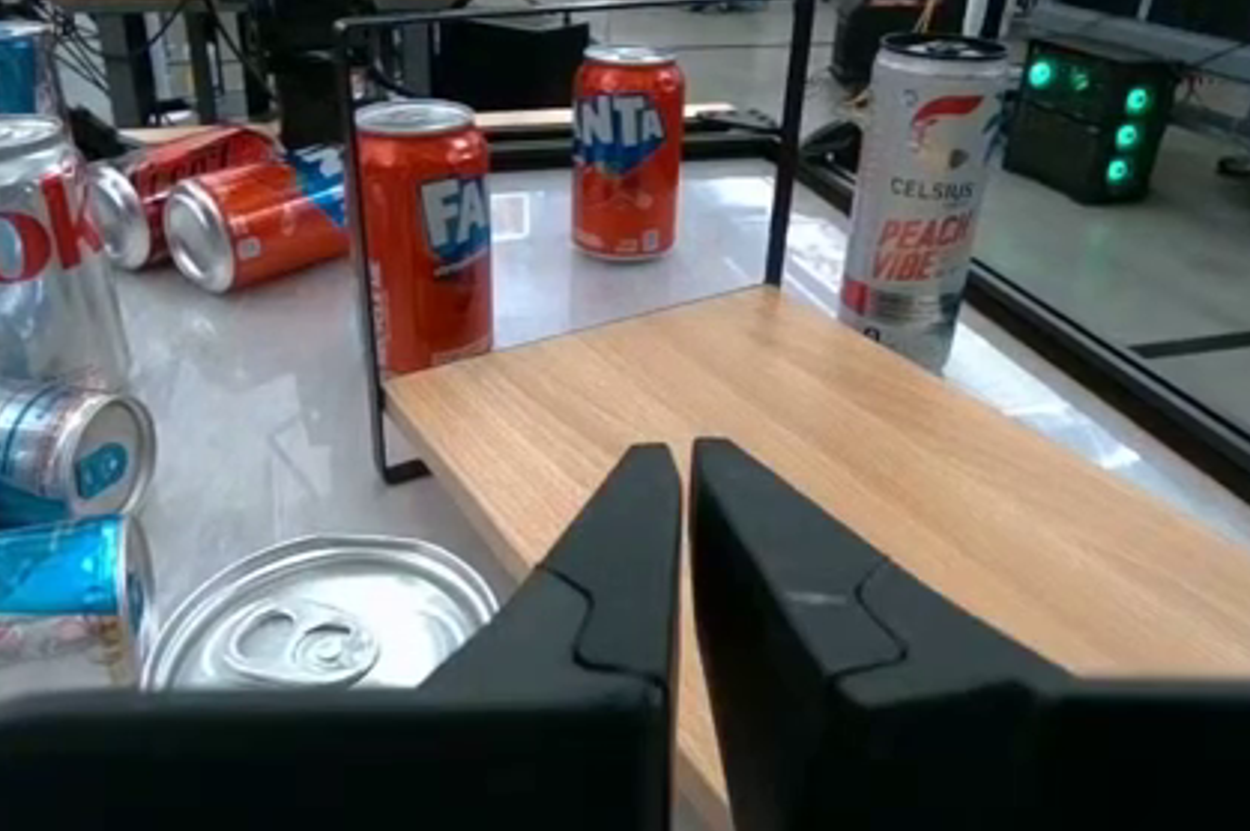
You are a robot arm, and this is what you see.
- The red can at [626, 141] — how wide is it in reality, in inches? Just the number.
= 2.5
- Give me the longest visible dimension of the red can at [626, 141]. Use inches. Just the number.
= 4.9
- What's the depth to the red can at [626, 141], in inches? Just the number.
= 22.5
